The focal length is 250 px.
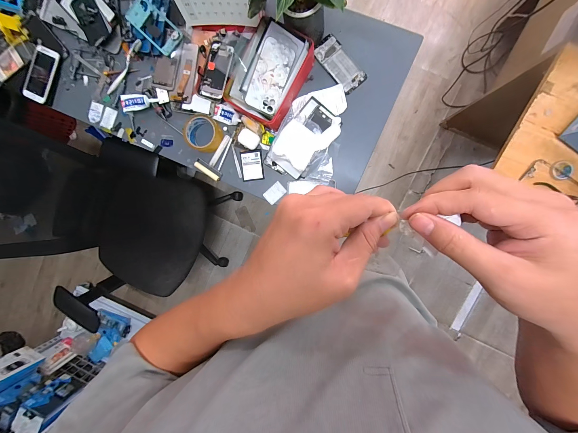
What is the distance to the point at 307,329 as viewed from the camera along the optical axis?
0.798ft

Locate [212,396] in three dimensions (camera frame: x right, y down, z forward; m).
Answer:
(-0.055, 0.129, 0.179)

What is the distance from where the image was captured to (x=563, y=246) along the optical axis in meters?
0.152

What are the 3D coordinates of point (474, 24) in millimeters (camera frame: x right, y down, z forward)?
(949, -984, 1279)

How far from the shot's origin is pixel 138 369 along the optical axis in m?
0.262

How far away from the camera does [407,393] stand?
19.0 cm

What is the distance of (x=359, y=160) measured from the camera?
0.671 m

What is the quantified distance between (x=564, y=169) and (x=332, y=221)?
79.6cm

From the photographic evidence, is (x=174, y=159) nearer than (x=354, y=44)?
No

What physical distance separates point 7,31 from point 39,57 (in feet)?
0.366

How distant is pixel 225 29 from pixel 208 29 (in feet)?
0.170

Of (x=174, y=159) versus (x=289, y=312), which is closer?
(x=289, y=312)

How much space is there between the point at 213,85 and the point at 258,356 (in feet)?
2.245

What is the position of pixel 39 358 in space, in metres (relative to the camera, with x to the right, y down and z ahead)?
(-1.237, 0.703, 1.239)

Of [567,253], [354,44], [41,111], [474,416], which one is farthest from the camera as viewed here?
[41,111]

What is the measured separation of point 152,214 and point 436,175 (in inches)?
55.73

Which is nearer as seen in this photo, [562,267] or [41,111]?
[562,267]

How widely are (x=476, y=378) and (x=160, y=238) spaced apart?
1159 millimetres

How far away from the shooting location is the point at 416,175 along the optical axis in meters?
1.330

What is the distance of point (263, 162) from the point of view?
0.706m

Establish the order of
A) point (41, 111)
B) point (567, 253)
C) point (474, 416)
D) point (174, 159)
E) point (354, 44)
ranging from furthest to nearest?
point (41, 111) > point (174, 159) > point (354, 44) > point (474, 416) > point (567, 253)

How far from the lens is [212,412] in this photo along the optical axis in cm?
16.9

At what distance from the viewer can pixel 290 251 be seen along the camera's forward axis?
0.562ft
